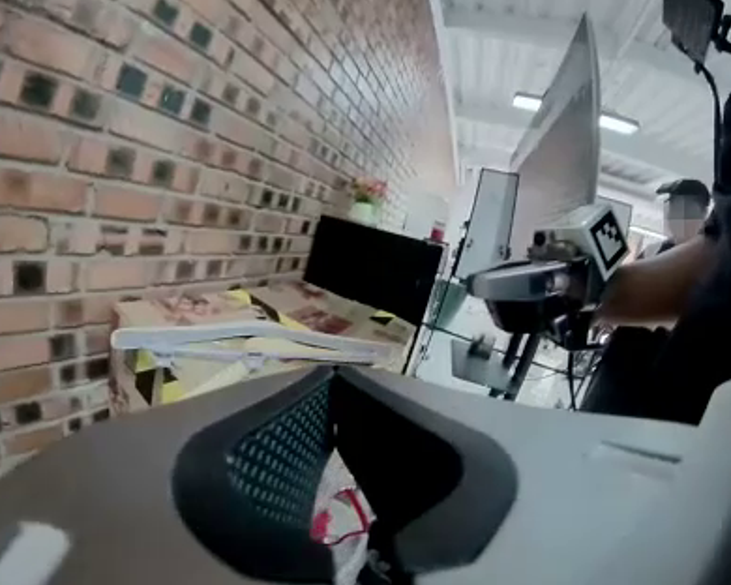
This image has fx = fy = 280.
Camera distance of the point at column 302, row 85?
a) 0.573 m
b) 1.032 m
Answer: a)
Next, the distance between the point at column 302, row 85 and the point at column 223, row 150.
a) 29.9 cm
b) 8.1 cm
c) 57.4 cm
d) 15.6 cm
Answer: a)
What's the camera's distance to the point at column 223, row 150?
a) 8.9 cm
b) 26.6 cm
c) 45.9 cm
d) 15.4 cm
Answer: c)
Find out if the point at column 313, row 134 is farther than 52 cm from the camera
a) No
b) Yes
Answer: b)
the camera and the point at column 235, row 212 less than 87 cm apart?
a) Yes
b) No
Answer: a)
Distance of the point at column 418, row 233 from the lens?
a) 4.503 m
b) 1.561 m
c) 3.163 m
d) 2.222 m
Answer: b)
